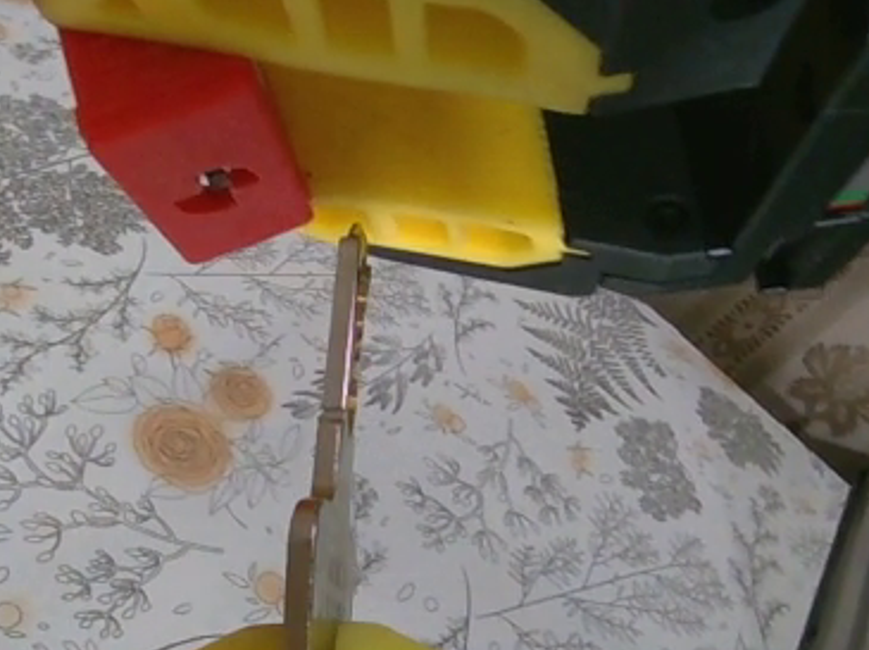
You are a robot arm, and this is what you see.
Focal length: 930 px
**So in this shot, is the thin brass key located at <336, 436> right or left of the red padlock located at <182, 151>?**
right

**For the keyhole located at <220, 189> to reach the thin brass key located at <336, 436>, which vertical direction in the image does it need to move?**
down

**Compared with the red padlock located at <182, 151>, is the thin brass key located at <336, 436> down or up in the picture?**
down

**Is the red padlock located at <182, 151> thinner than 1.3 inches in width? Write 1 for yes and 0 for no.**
1

